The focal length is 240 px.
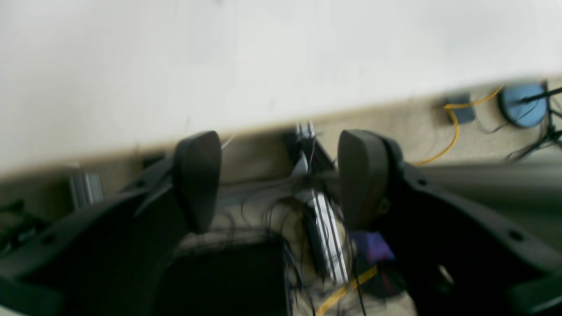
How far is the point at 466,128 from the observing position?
0.861 m

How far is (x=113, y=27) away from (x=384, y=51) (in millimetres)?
174

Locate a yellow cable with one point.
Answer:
(456,131)

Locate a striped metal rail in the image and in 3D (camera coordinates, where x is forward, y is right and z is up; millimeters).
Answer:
[327,237], at (862, 150, -278)

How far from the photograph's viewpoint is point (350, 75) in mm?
151

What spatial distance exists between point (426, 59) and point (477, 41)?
3.7 cm

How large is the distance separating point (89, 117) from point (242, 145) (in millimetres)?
741

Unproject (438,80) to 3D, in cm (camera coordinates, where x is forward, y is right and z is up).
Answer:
(15.3, 9.9, 5.2)

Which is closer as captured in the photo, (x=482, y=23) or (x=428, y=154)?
(x=482, y=23)

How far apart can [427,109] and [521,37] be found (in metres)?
0.788

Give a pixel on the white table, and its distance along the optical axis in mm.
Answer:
[219, 66], 150 mm

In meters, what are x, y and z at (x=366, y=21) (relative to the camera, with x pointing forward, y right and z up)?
(0.153, 0.052, 0.090)

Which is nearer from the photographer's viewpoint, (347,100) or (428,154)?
(347,100)

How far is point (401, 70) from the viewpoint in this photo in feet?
0.499

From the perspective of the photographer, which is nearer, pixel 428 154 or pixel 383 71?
pixel 383 71

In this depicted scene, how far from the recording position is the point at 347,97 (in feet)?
0.495

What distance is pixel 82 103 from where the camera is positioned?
148 millimetres

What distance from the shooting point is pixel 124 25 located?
0.151 m

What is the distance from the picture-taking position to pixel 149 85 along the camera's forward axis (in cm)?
14.9

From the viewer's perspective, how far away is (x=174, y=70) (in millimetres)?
150
